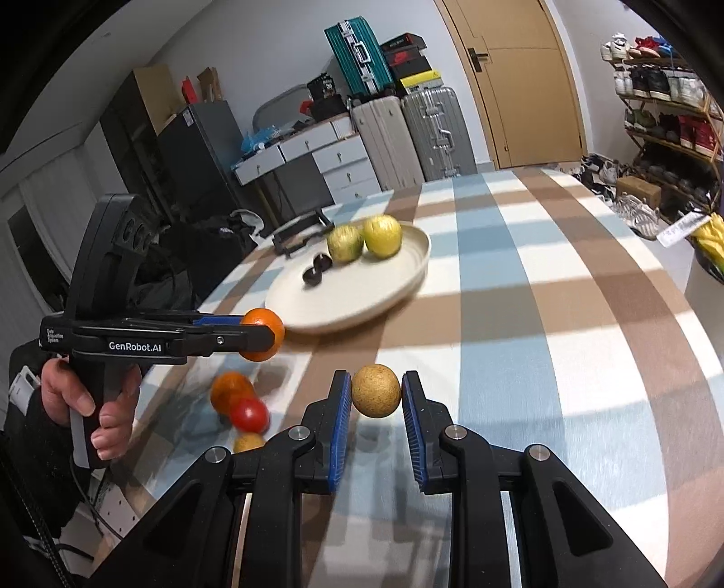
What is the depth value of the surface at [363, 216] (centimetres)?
52.0 cm

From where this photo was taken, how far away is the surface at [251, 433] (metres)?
0.184 m

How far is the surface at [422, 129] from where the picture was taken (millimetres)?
1525 mm

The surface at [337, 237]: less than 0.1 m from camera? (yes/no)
no

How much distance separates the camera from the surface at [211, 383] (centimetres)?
27.6 cm

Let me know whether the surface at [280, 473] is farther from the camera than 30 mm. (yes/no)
yes

